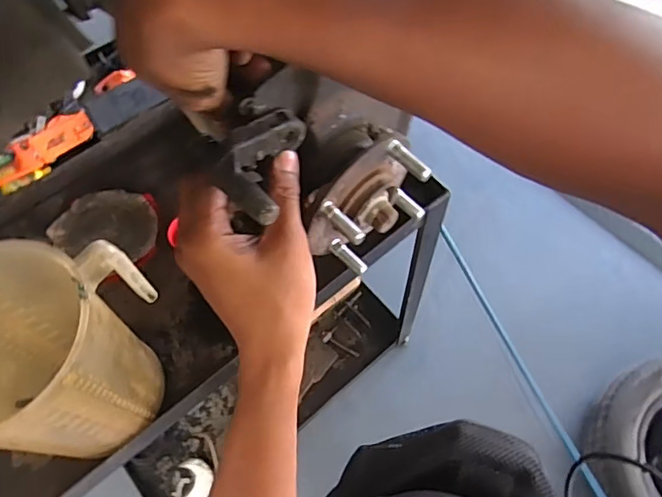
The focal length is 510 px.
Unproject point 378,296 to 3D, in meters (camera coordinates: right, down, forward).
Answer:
(0.145, 0.141, 1.535)

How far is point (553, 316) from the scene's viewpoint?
142.5 centimetres

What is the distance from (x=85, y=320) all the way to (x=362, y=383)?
3.766 ft

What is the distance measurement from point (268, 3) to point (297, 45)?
0.069 feet

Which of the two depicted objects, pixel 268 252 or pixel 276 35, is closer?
pixel 276 35

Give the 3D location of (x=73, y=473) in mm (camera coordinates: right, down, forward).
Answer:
(-344, 302, 717)

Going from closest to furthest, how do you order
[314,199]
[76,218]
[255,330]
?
[255,330], [314,199], [76,218]

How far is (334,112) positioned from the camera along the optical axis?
379mm

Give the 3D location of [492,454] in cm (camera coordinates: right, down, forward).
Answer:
(15.4, 19.6, 48.7)

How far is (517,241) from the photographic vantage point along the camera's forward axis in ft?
4.994

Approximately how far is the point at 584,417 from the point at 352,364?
64.7cm

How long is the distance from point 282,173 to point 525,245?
4.241 feet

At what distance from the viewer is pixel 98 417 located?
0.582 meters

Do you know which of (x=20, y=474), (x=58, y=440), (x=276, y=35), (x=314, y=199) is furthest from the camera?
(x=20, y=474)

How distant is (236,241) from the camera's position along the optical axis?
33.4cm

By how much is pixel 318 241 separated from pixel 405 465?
246mm

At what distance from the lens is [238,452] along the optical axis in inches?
13.35

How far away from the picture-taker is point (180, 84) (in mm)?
279

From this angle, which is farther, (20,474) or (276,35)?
(20,474)

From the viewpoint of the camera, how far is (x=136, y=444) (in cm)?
67.5

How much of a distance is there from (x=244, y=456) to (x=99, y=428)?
1.108 ft

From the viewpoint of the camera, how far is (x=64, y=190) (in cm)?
91.4
